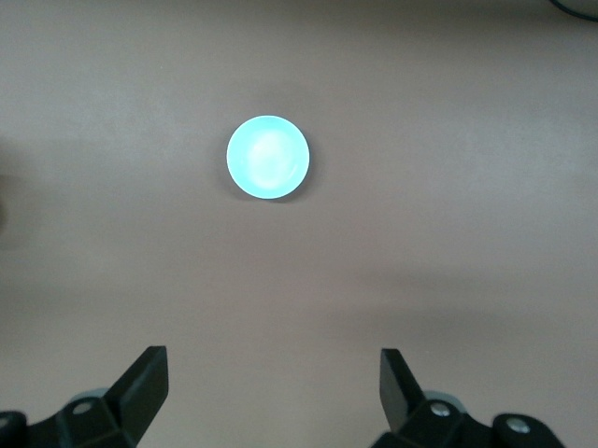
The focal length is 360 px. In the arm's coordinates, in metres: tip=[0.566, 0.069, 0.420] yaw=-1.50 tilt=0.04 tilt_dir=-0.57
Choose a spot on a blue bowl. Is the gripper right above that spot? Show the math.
Blue bowl: pixel (268, 157)
Where the gripper would land: (286, 239)
Gap right in the image ≈ -0.026 m
Gap up in the image ≈ 0.132 m
Image right, in the arm's axes = (cos(yaw), sin(yaw)) = (cos(-1.50), sin(-1.50)) = (0.071, -0.997)
Image up, in the arm's axes = (-sin(yaw), cos(yaw)) = (0.997, 0.071)
Move = gap right · image right + gap up · image up = -0.026 · (0.071, -0.997) + 0.132 · (0.997, 0.071) = (0.130, 0.035) m
Target = tip + move = (0.566, 0.069) + (0.130, 0.035) = (0.696, 0.104) m
Distance to move = √(0.130² + 0.035²) = 0.135 m
Lined up (within 0.02 m)? 0.135 ≥ 0.02, so no
